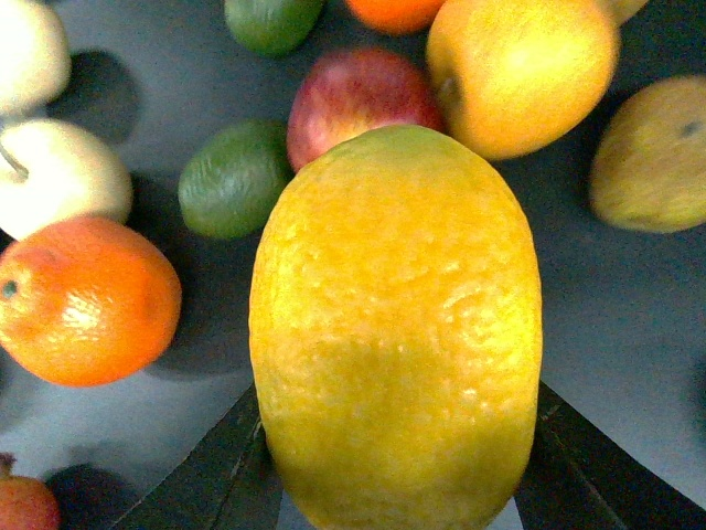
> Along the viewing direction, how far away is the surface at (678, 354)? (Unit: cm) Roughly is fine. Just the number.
21
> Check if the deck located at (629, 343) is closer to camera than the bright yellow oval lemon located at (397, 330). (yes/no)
no
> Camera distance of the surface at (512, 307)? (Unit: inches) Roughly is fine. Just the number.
3
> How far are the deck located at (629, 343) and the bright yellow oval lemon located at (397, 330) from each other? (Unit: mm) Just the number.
203
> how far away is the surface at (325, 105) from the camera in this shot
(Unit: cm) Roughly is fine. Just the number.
20
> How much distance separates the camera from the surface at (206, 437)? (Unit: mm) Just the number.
71
